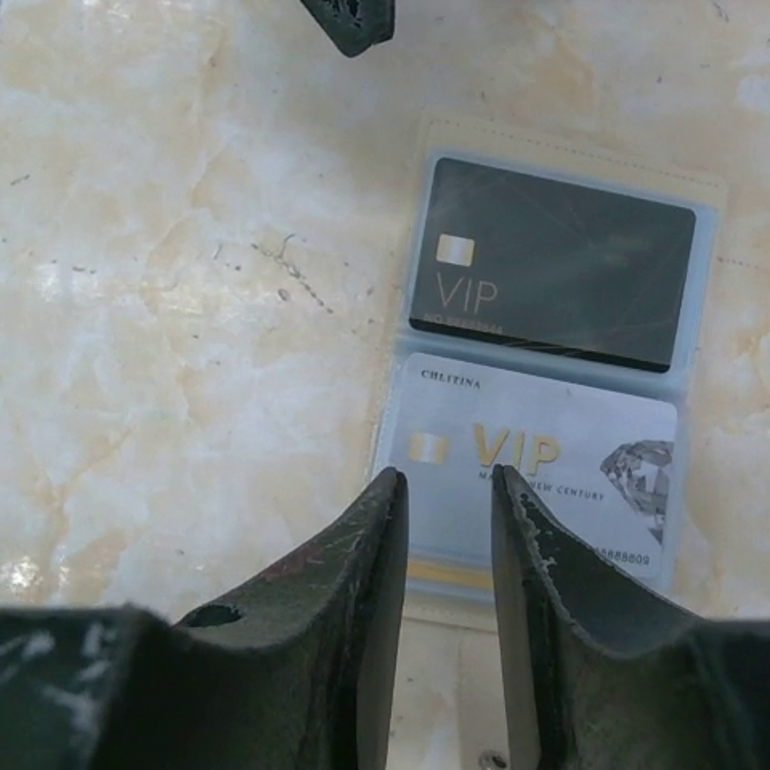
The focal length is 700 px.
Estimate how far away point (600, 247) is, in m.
0.221
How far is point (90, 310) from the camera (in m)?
0.211
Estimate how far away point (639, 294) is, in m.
0.222
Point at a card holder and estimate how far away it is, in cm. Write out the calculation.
Position in the image: (563, 233)
Endpoints: (392, 351), (687, 393)
Span in the image = sqrt((687 - 392)^2 + (393 - 351)^2) = 298 px
Actual span ≈ 9.8 cm
Depth = focal length * actual span / span in the image = 700 * 9.8 / 298 = 23.0 cm
